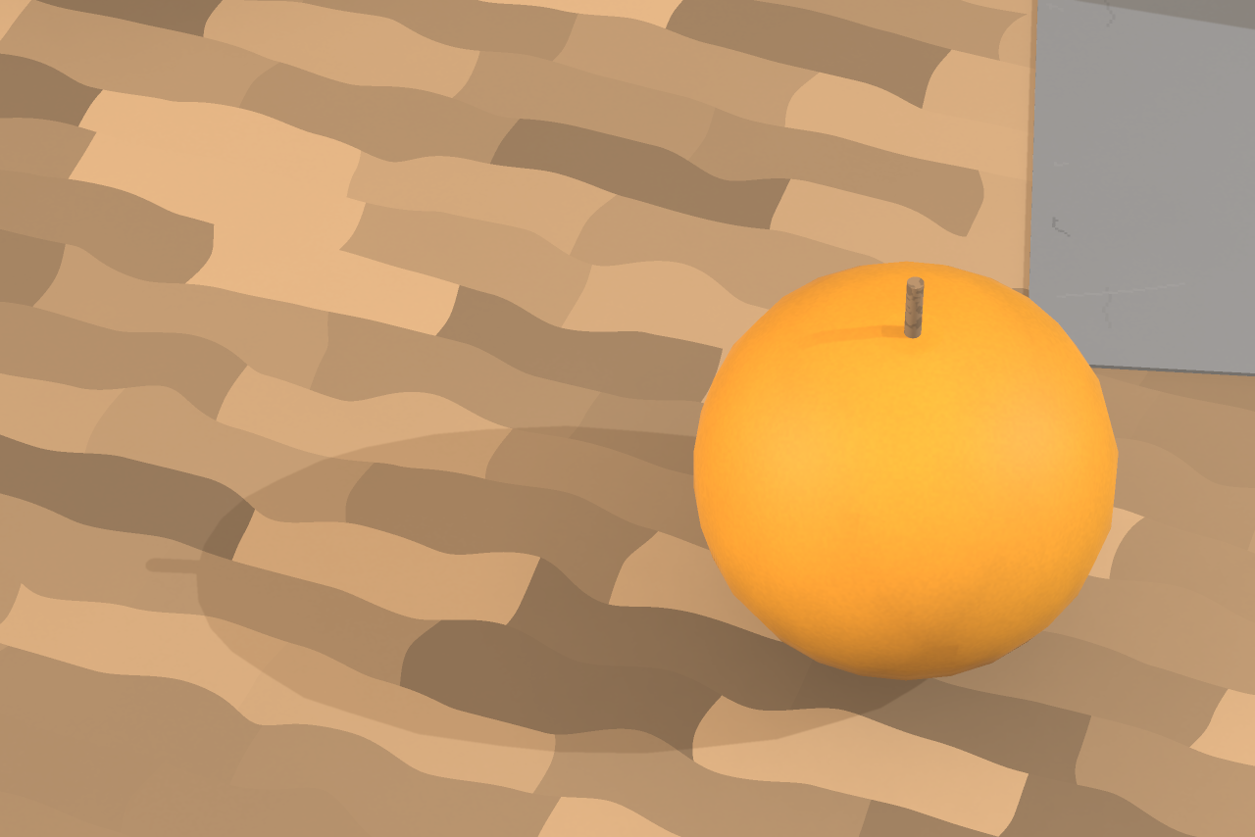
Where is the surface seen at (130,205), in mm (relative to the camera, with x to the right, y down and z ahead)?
(-84, -36, 777)

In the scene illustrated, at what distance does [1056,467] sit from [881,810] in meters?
0.059

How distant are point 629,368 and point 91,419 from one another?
8.7 centimetres

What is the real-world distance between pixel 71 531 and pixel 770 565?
12.0 centimetres

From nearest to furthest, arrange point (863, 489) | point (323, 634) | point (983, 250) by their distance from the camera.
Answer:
1. point (863, 489)
2. point (323, 634)
3. point (983, 250)

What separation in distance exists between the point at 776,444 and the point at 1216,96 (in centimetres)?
15.8

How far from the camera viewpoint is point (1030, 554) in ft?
2.198

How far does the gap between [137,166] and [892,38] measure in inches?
5.25

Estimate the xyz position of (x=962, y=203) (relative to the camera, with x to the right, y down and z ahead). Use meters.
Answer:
(0.056, -0.036, 0.776)

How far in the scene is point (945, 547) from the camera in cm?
66.5

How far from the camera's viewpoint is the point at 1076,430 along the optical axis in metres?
0.674

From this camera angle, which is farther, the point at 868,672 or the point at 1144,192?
the point at 1144,192

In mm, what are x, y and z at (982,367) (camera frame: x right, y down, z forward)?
(52, -7, 670)

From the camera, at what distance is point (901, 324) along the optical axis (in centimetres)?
67.4

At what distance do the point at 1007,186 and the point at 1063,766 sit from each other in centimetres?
12.7

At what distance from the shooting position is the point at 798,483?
0.667 meters

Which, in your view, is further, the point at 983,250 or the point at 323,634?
the point at 983,250

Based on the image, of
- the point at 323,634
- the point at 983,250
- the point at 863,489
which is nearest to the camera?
the point at 863,489

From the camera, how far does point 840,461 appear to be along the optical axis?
0.665 m

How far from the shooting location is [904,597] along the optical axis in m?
0.668

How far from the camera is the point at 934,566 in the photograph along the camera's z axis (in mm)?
665

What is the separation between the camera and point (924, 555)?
0.665 metres

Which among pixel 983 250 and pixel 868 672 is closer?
pixel 868 672
